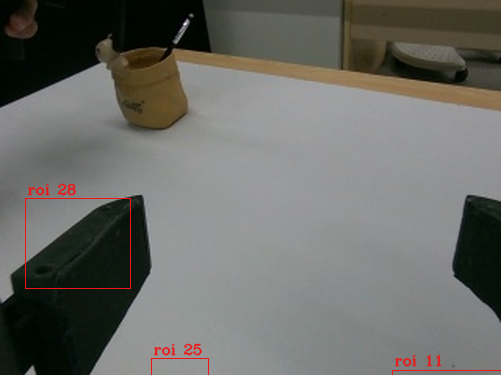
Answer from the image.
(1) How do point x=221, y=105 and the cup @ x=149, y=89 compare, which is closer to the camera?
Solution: I'd say the cup @ x=149, y=89.
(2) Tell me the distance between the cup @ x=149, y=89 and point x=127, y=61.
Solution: Straight line: 1.9 in.
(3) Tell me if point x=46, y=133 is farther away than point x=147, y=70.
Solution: Yes
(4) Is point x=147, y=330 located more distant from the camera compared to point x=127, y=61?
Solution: No
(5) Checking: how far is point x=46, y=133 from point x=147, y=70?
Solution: About 7.2 in.
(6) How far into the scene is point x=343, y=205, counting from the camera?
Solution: Somewhere near 11.1 in.
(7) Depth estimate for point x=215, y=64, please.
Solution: It's about 24.6 in away.
